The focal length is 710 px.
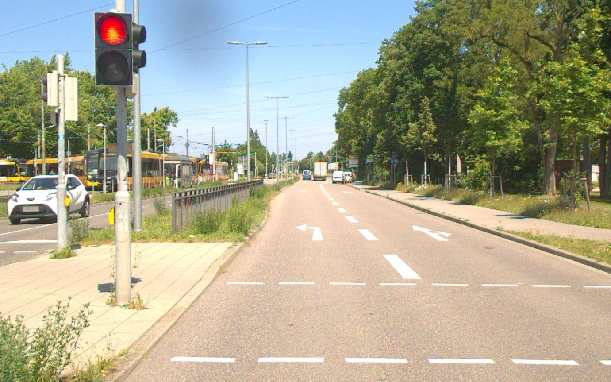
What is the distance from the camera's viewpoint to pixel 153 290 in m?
8.89

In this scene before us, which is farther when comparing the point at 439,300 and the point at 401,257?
the point at 401,257

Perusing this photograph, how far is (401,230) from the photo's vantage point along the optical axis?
19.0m

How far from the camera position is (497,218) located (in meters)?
21.9

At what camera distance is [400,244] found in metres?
15.3

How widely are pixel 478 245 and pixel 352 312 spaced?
26.1ft

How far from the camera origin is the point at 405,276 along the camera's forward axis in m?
10.5

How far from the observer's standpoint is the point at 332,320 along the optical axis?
23.9 feet

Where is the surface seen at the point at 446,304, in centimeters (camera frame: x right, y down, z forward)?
(166, 127, 840)

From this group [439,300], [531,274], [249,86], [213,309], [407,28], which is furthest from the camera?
[407,28]

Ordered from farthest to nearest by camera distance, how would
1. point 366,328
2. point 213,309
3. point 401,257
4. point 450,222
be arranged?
point 450,222 → point 401,257 → point 213,309 → point 366,328

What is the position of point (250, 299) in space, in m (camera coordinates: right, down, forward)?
(-0.66, 1.24, 8.65)

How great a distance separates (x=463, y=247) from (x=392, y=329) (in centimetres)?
806

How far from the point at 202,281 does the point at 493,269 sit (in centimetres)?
466

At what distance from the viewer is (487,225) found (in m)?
19.5

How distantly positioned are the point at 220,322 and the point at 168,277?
2.61 m

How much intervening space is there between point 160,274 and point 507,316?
4.90 m

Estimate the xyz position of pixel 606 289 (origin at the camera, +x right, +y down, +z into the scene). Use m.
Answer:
(4.00, 1.25, 9.42)

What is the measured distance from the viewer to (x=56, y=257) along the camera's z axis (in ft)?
40.9

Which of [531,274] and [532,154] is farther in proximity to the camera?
[532,154]

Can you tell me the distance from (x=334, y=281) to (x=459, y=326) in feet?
10.2

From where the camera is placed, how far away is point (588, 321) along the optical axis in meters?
7.40

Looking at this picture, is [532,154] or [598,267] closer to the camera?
[598,267]
